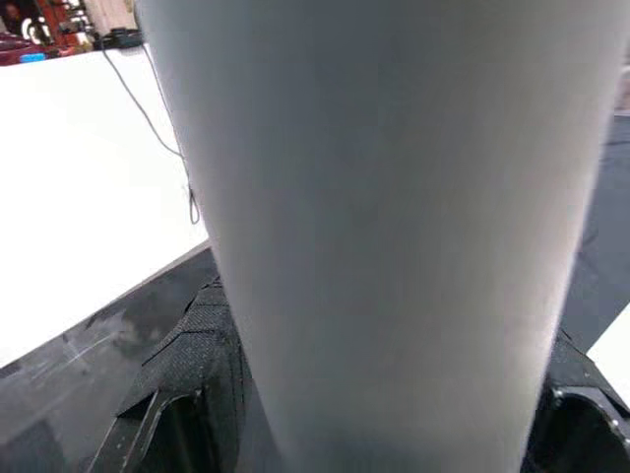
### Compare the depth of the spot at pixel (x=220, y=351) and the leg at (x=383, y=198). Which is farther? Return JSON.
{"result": "spot at pixel (x=220, y=351)"}

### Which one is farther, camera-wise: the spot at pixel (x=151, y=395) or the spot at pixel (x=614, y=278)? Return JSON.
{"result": "spot at pixel (x=614, y=278)"}

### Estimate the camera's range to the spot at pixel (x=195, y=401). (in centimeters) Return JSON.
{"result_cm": 6.2}

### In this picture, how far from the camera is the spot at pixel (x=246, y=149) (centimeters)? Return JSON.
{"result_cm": 4.1}

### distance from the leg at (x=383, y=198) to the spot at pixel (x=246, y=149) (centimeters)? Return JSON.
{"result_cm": 1.5}

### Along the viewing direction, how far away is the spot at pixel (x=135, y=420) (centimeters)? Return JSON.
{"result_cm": 6.1}

